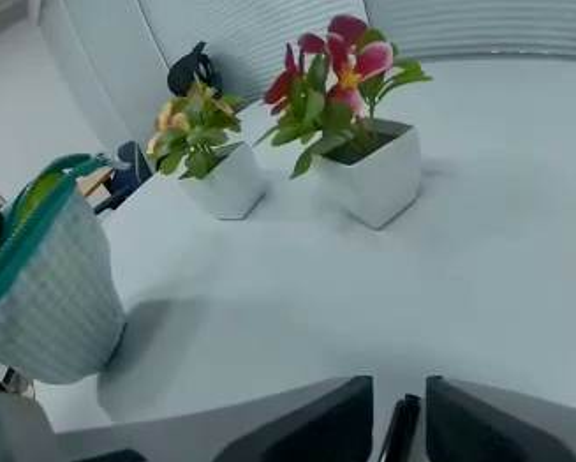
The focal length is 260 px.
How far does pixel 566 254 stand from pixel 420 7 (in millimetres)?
723

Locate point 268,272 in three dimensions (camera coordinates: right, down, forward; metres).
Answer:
(-0.017, 0.035, 0.235)

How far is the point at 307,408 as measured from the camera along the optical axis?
3.16 inches

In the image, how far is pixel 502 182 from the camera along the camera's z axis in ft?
0.583

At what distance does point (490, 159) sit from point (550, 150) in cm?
6.8

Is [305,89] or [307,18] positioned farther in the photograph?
[307,18]

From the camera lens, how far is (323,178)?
0.696 ft

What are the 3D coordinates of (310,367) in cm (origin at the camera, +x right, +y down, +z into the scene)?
(0.9, 8.2, 15.3)

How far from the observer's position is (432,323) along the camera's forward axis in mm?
131

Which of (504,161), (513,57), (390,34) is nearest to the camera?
(504,161)

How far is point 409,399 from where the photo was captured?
11.2cm

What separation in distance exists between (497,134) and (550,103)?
0.476ft

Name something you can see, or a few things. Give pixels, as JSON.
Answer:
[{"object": "pouch", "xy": [41, 275]}]

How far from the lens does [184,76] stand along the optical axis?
1.092m

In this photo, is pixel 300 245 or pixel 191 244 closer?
pixel 300 245

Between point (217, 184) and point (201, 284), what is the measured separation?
10.0 cm

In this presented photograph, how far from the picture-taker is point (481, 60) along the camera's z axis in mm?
454

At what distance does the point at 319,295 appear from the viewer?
190 mm
